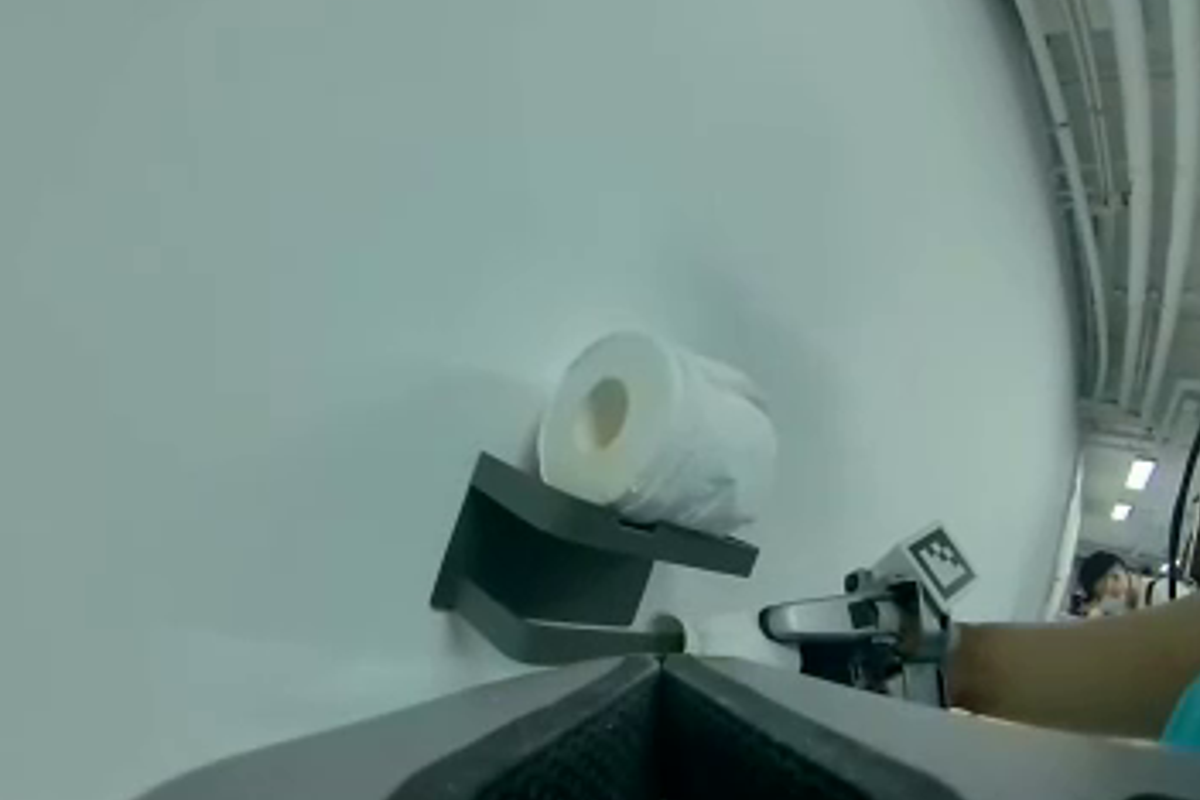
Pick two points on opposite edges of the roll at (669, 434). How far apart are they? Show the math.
True span ≈ 13.5 cm
Endpoints: (550, 395), (774, 470)
Apparent span = √((774 − 550)² + (470 − 395)²) = 236 px
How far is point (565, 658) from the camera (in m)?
0.24
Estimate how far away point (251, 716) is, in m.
0.21
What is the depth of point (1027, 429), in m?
1.51
